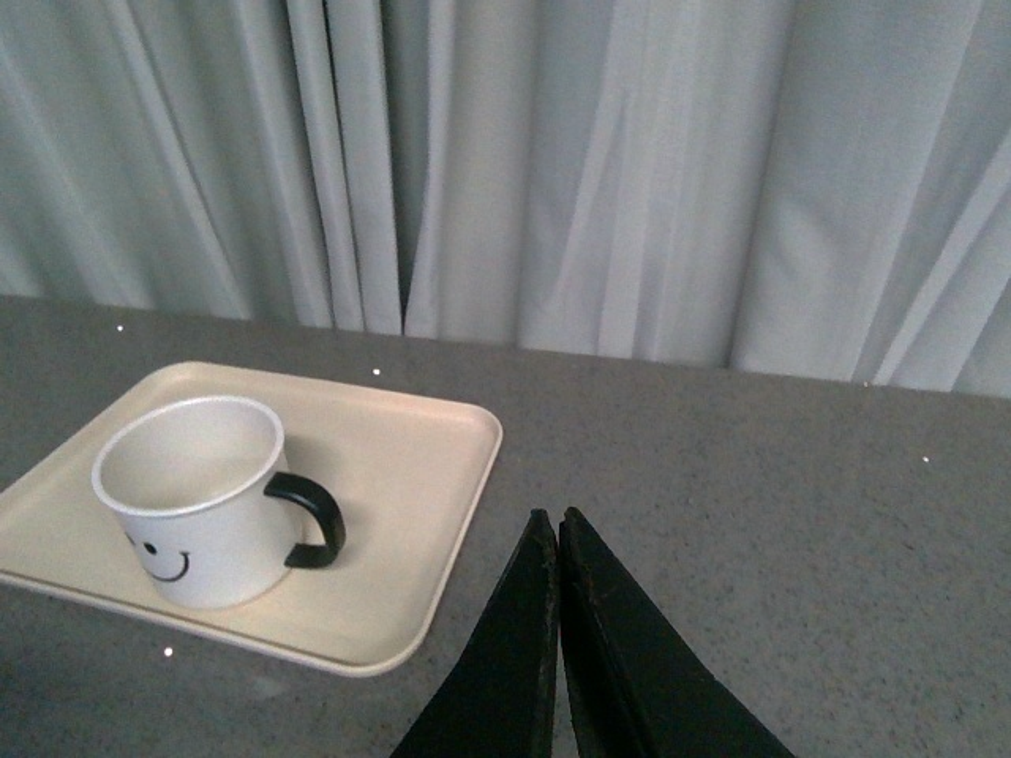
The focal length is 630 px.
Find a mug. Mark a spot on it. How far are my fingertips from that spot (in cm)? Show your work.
Where the fingertips would meet: pixel (555, 527), depth ~ 10.0 cm
Mug: pixel (195, 482), depth ~ 36.8 cm
Ahead = object depth - fingertip depth = 36.8 - 10.0 = 26.8 cm
Right of the fingertips ~ -19.1 cm
Down from the fingertips ~ 3.4 cm
Straight-line distance = sqrt(ahead**2 + right**2 + down**2) = sqrt(26.8**2 + (-19.1)**2 + 3.4**2) = 33.1 cm
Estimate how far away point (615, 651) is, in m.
0.069
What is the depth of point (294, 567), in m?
0.354
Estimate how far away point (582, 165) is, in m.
0.447
